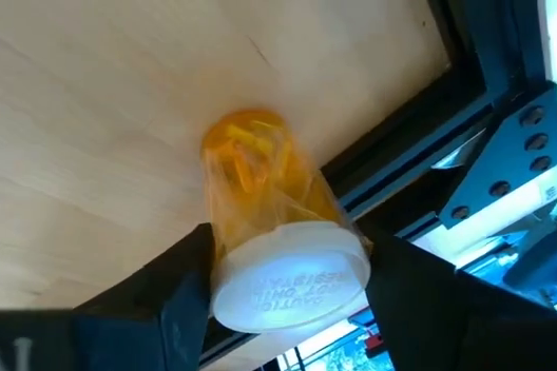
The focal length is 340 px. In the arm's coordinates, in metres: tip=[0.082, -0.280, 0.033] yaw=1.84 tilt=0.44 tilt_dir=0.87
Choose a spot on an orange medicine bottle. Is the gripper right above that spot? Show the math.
Orange medicine bottle: pixel (256, 169)
Spot straight below the gripper: (283, 245)
Gap right in the image ≈ -0.005 m
Gap up in the image ≈ 0.021 m
Image right, in the arm's axes = (cos(yaw), sin(yaw)) = (cos(1.84), sin(1.84)) = (-0.266, 0.964)
Image up, in the arm's axes = (-sin(yaw), cos(yaw)) = (-0.964, -0.266)
Move = gap right × image right + gap up × image up = -0.005 × (-0.266, 0.964) + 0.021 × (-0.964, -0.266) = (-0.019, -0.010) m
New position = tip + move = (0.082, -0.280) + (-0.019, -0.010) = (0.063, -0.290) m
Length of the move = √((-0.019)² + (-0.010)²) = 0.021 m
Lined up (within 0.02 m)? 0.021 ≥ 0.02, so no
